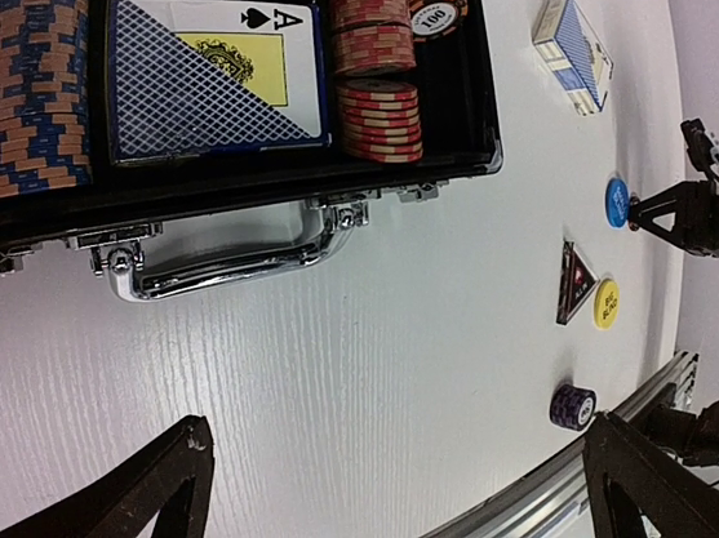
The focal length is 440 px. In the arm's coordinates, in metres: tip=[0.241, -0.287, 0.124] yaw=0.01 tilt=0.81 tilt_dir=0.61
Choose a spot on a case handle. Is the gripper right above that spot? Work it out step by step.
Case handle: at (136, 283)
Spot straight below the gripper: (225, 332)
Gap right in the picture: about -0.042 m
Gap up in the picture: about 0.027 m
Picture right, in the arm's axes = (cos(yaw), sin(yaw)) = (cos(0.01), sin(0.01)) = (1.000, 0.010)
Picture up, in the arm's axes = (-sin(yaw), cos(yaw)) = (-0.010, 1.000)
Move = gap right * picture right + gap up * picture up = -0.042 * (1.000, 0.010) + 0.027 * (-0.010, 1.000) = (-0.042, 0.027) m
Target = tip + move = (0.241, -0.287) + (-0.042, 0.027) = (0.199, -0.260) m
Distance to move = sqrt((-0.042)^2 + 0.027^2) = 0.050 m
Lined up (within 0.02 m)? 0.050 >= 0.02, so no
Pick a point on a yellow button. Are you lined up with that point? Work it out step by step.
Yellow button: at (607, 306)
Spot straight below the gripper: (225, 332)
Gap right in the picture: about 0.362 m
Gap up in the picture: about -0.039 m, ignoring height (the point only appears above the landing spot because of the viewpoint)
Picture right, in the arm's axes = (cos(yaw), sin(yaw)) = (cos(0.01), sin(0.01)) = (1.000, 0.010)
Picture up, in the arm's axes = (-sin(yaw), cos(yaw)) = (-0.010, 1.000)
Move = gap right * picture right + gap up * picture up = 0.362 * (1.000, 0.010) + (-0.039) * (-0.010, 1.000) = (0.362, -0.035) m
Target = tip + move = (0.241, -0.287) + (0.362, -0.035) = (0.603, -0.322) m
Distance to move = sqrt(0.362^2 + (-0.035)^2) = 0.364 m
Lined up (within 0.02 m)? 0.364 >= 0.02, so no
